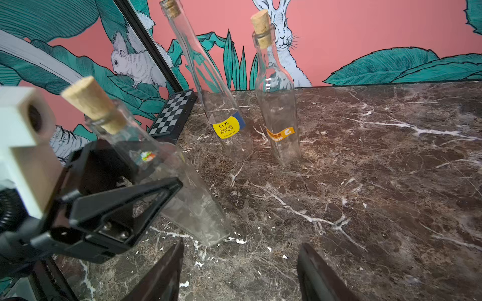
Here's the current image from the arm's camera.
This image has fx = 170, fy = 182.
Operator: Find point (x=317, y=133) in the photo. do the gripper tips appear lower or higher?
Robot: lower
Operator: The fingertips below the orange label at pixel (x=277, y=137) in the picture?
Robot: yes
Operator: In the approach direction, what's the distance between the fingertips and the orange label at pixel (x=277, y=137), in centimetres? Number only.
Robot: 24.1
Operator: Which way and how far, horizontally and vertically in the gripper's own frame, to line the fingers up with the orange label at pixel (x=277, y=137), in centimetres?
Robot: 7.1 right, 2.9 down
